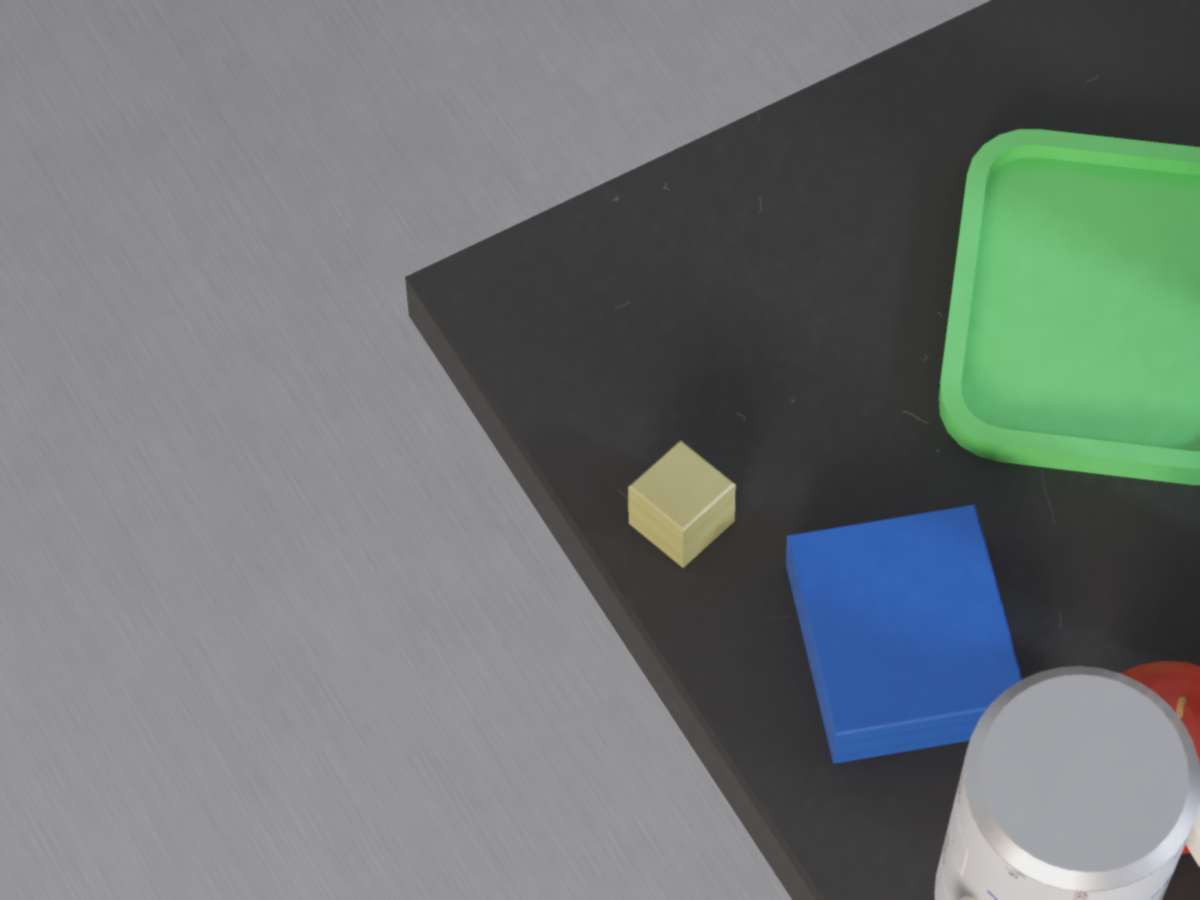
Can I get the width of the box located at 901,630? Answer: Something like 0.2 ft.
Estimate the block located at 681,503's real width, not how big it looks in the image. Answer: I'd put it at 0.1 ft.
Could you work out the distance between the box located at 901,630 and the can located at 1071,793? Answer: My estimate is 0.9 ft.
